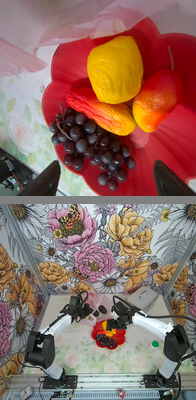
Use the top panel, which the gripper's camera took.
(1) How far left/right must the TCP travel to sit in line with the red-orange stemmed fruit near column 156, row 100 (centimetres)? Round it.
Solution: right: 6 cm
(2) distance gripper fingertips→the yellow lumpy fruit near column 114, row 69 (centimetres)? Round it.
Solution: 8 cm
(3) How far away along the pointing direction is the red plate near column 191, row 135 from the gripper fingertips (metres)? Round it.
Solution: 0.04 m
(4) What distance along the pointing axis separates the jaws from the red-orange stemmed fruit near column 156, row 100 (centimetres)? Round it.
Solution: 5 cm
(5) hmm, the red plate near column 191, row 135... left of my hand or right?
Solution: right
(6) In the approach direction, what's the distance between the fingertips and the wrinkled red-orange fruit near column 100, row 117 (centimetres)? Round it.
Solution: 7 cm
